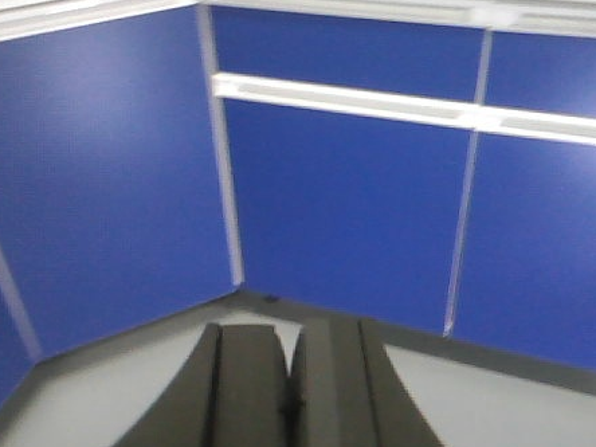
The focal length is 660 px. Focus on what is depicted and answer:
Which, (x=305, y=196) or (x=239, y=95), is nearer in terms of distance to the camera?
(x=239, y=95)

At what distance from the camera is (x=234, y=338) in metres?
0.114

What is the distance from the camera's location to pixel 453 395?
1.204 m

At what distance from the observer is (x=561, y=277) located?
1.021m

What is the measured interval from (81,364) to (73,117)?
560 mm

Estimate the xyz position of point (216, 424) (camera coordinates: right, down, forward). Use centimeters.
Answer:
(-1.1, 2.7, 9.0)

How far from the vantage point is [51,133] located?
0.949 m

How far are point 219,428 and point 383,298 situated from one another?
1.116 meters

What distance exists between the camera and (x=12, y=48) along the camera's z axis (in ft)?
2.818

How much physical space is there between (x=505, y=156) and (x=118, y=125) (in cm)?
56.3

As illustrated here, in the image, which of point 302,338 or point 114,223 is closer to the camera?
point 302,338

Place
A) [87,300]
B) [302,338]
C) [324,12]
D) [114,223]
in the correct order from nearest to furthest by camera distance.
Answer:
[302,338] → [324,12] → [114,223] → [87,300]

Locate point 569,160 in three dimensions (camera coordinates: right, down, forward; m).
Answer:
(0.366, -0.085, 0.899)

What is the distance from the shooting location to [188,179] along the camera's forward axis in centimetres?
109.3

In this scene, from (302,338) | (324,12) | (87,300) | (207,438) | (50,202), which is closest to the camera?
(207,438)

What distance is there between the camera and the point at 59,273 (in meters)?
1.095

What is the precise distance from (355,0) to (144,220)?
502 millimetres

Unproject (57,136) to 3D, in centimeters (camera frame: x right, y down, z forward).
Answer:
(-34.9, -12.7, 95.3)

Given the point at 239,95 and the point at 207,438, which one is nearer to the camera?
the point at 207,438

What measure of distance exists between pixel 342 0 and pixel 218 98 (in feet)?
0.866

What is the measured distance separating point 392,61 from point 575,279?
1.432 ft

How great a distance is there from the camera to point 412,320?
1.195m

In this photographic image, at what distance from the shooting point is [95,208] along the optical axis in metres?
1.052
